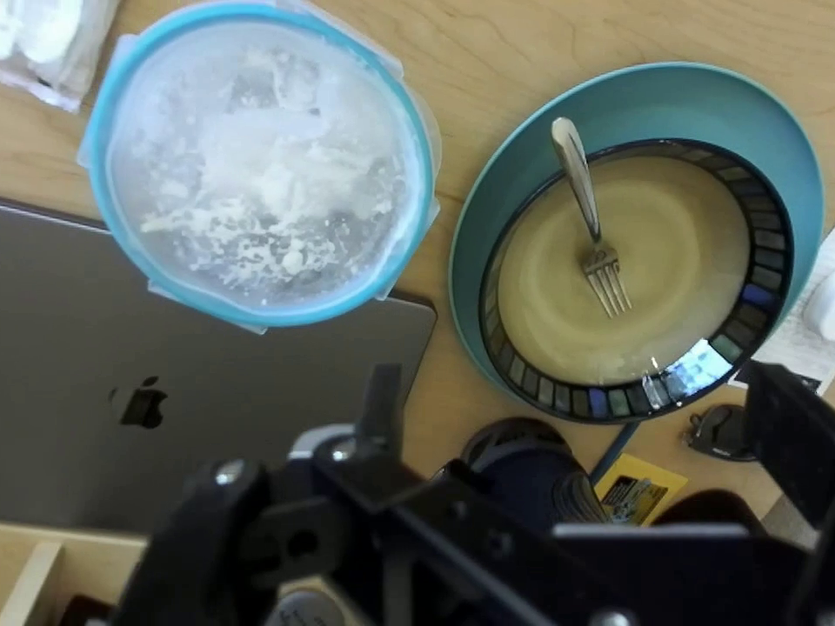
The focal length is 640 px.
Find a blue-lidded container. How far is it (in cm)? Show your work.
Location: (263, 165)
Opposite edges: (105, 222), (415, 101)
Size in the image = sqrt((415 - 105)^2 + (222 - 101)^2) = 333 px
Actual size ≈ 15.9 cm
Distance = focal length * actual size / size in the image = 640 * 15.9 / 333 = 30.6 cm
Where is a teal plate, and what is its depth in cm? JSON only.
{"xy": [725, 101], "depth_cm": 40.3}
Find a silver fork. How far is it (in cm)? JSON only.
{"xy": [582, 188], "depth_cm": 35.9}
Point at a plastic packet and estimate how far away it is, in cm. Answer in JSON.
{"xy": [45, 44], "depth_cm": 32.5}
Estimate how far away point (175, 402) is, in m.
0.439
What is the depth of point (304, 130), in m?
0.311
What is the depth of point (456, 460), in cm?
52.3
